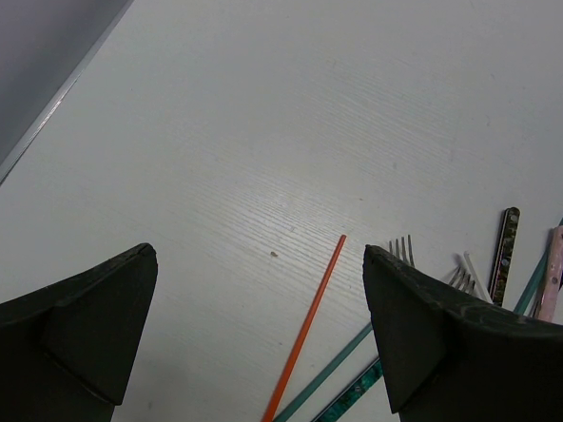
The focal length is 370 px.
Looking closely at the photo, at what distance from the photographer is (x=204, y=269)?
0.335 m

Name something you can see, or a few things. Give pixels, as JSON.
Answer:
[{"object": "fork", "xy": [402, 251]}]

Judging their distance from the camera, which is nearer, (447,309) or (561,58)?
(447,309)

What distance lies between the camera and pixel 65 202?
1.098 feet

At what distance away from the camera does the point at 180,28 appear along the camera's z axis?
1.270 feet

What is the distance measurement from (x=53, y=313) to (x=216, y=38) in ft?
1.216

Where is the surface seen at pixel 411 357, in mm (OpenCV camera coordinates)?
(34, 38, 98)

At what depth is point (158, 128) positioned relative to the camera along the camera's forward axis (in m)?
0.360

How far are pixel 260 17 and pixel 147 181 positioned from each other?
0.214 metres

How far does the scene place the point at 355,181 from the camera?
37.0cm

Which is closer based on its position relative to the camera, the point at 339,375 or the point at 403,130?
the point at 339,375

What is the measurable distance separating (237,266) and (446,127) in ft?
0.854

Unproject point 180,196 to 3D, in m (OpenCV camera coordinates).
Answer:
(-0.095, -0.014, 0.348)

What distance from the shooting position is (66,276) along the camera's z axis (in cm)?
32.1

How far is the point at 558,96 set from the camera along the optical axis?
420 mm

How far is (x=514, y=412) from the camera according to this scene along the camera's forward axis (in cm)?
6.1

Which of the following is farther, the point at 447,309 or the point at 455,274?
the point at 455,274

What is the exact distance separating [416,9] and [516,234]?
269 millimetres
